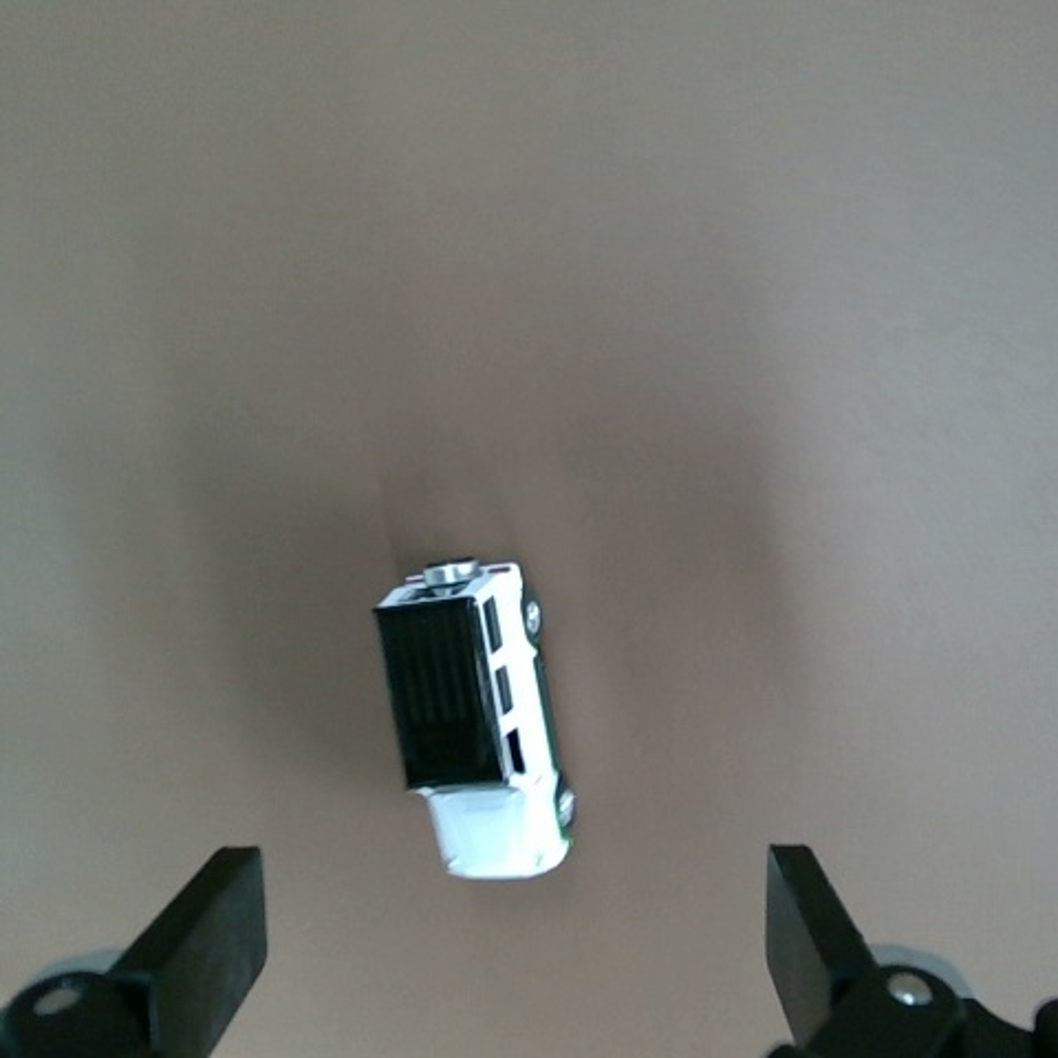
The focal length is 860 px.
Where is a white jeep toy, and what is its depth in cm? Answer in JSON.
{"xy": [459, 627], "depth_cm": 30.7}
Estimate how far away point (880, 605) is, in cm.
31.6
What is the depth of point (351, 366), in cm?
35.8
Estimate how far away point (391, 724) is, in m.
0.376
